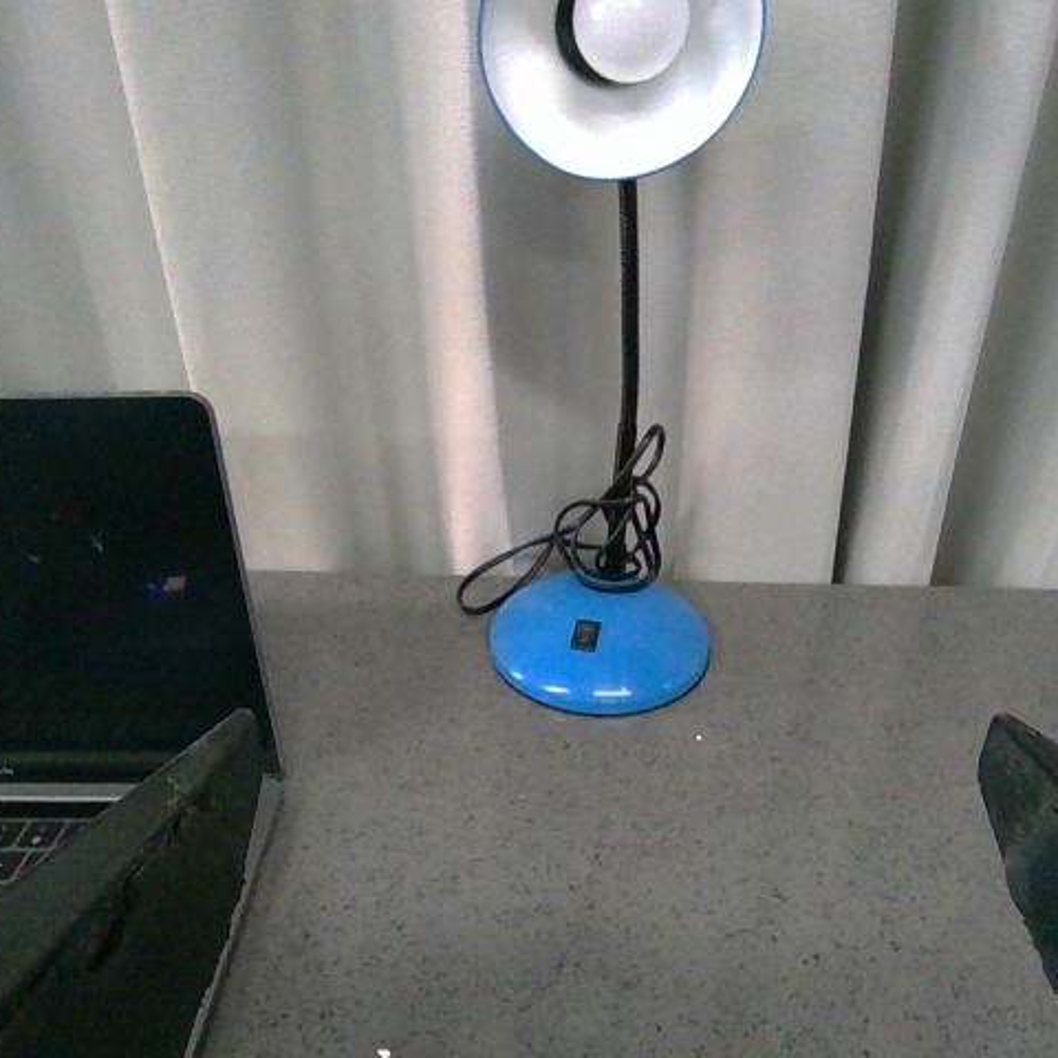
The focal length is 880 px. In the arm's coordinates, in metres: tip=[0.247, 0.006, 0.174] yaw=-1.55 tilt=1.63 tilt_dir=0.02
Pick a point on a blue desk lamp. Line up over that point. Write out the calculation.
Blue desk lamp: pixel (611, 87)
Spot straight below the gripper: below the picture
Error right in the picture ≈ 0.027 m
Error up in the picture ≈ 0.351 m
Picture right, in the arm's axes = (cos(yaw), sin(yaw)) = (cos(-1.55), sin(-1.55)) = (0.021, -1.000)
Picture up, in the arm's axes = (-sin(yaw), cos(yaw)) = (1.000, 0.021)
Move = error right × picture right + error up × picture up = 0.027 × (0.021, -1.000) + 0.351 × (1.000, 0.021) = (0.352, -0.020) m
New position = tip + move = (0.247, 0.006) + (0.352, -0.020) = (0.599, -0.014) m
Length of the move = √(0.352² + (-0.020)²) = 0.353 m
Already lined up (within 0.02 m)? 0.353 ≥ 0.02, so no
